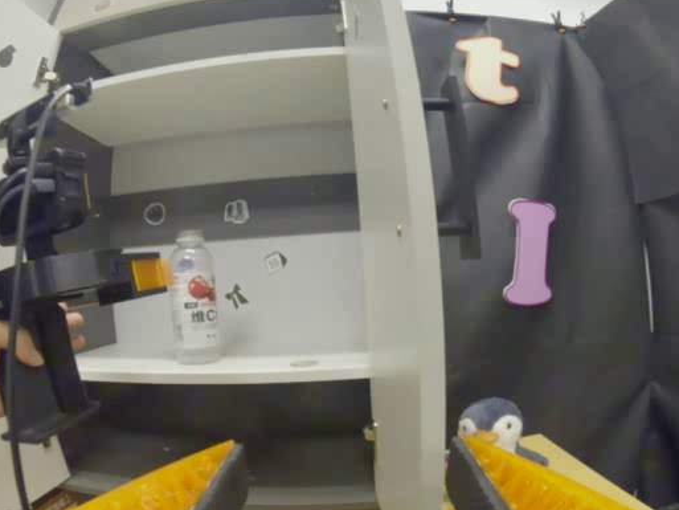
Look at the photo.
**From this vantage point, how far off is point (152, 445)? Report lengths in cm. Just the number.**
69.5

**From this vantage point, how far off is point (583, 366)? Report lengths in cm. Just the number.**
97.3

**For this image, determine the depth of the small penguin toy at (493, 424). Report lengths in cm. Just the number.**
60.3

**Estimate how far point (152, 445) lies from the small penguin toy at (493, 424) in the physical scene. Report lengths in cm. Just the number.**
63.5

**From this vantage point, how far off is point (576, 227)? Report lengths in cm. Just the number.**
99.1

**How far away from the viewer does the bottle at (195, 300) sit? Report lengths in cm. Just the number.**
60.6

